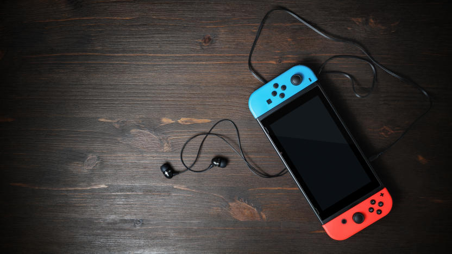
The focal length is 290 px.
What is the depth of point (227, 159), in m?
0.427
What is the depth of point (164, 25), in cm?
42.6
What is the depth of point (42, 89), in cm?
43.8
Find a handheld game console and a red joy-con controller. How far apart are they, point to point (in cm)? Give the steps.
Handheld game console: pixel (320, 153), depth ~ 39.7 cm
Red joy-con controller: pixel (359, 216), depth ~ 39.8 cm
Gap across the image ~ 10.2 cm
Depth gap = 39.8 - 39.7 = 0.1 cm
Total distance = sqrt(gap across the image**2 + depth gap**2) = sqrt(10.2**2 + 0.1**2) = 10.2 cm
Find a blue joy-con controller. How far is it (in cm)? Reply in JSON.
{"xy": [280, 89], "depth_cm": 40.3}
